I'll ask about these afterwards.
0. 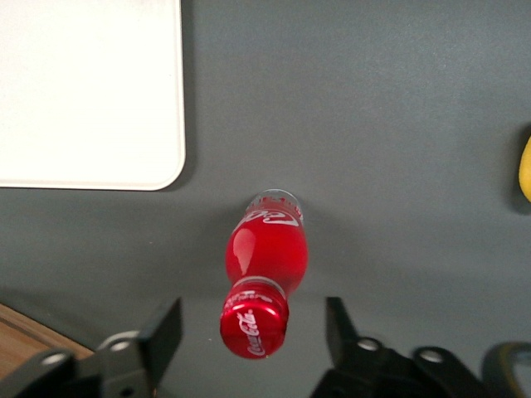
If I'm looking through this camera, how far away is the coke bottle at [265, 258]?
0.163 metres.
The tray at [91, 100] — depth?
0.284 metres.
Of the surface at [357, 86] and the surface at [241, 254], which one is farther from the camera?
The surface at [357, 86].
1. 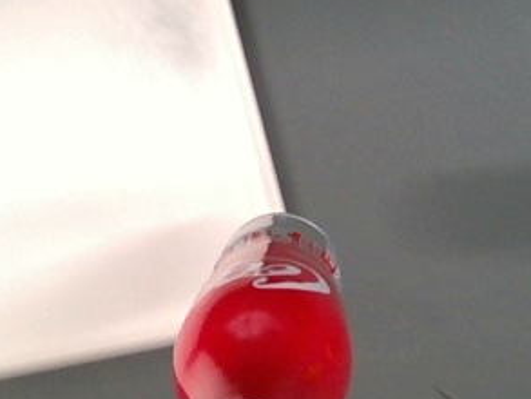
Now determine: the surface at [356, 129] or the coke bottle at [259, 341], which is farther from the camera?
The surface at [356, 129].
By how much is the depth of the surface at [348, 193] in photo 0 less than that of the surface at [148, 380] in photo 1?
0.208 metres.
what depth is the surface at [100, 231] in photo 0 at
0.311 metres.
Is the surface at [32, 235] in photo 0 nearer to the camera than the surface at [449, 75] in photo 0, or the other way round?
The surface at [449, 75] in photo 0.
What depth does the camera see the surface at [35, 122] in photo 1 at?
0.458 metres.
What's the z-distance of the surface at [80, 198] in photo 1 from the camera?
0.468 metres.
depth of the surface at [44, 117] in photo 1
0.456 metres.
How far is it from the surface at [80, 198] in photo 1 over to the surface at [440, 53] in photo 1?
0.250 metres.
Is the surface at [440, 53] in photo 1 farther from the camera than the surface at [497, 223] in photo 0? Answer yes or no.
Yes.
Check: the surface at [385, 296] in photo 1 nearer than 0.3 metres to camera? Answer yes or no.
No.
